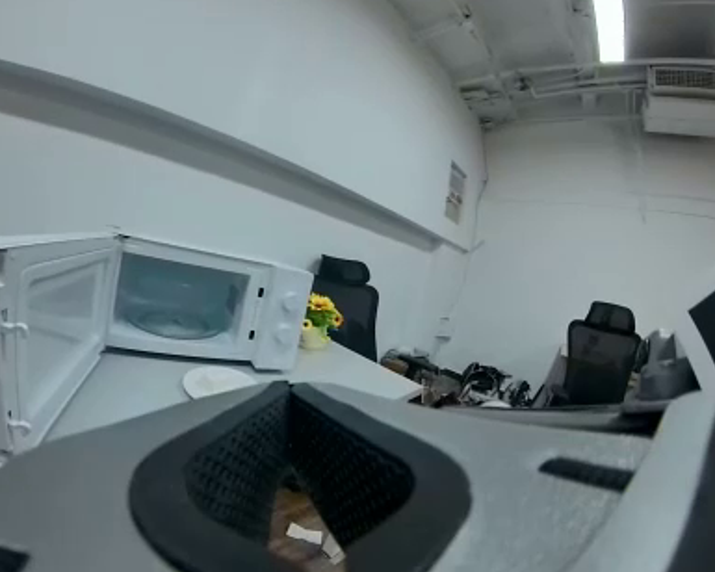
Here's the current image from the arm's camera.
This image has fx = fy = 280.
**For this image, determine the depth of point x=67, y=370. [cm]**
The camera is 27.0 cm from point x=67, y=370.

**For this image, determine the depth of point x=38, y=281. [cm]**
The camera is 17.1 cm from point x=38, y=281.

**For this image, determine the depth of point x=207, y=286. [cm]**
The camera is 77.4 cm from point x=207, y=286.

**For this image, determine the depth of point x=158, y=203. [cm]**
The camera is 96.9 cm from point x=158, y=203.

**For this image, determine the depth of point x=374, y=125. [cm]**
The camera is 168.3 cm from point x=374, y=125.

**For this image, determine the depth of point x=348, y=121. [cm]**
The camera is 151.0 cm from point x=348, y=121.

